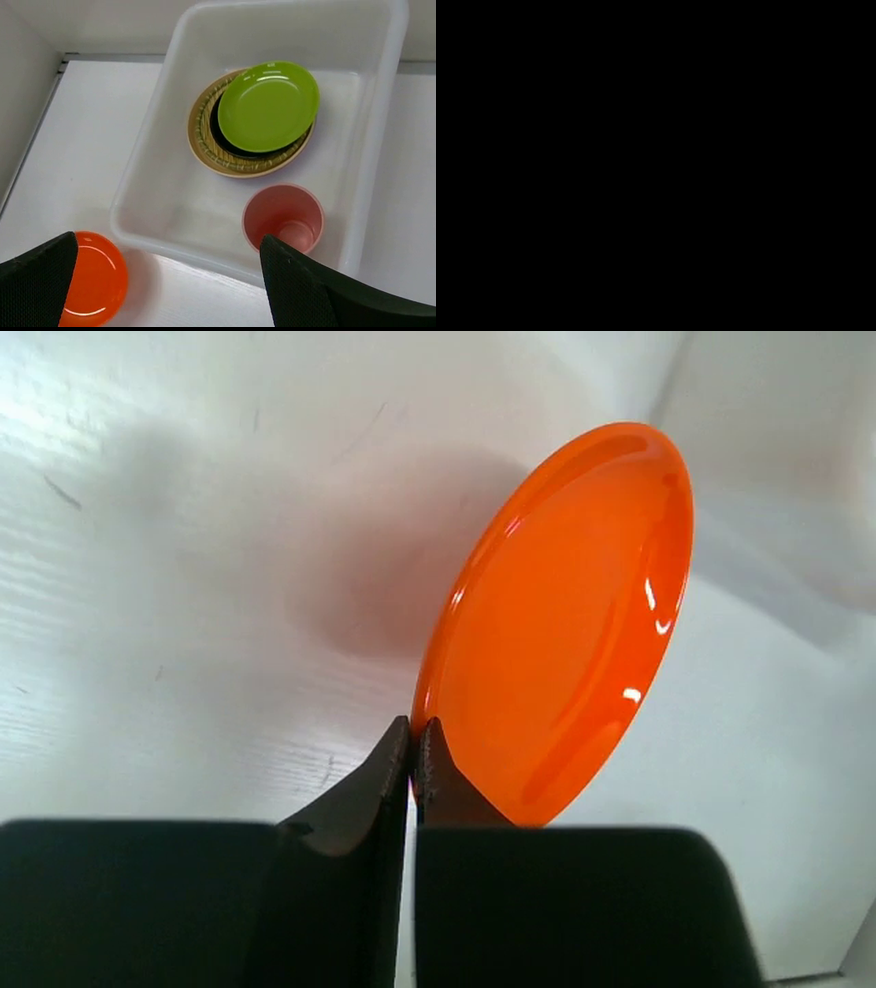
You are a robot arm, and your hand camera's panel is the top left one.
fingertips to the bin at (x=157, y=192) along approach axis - 25.9 cm
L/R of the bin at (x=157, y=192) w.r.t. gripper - left
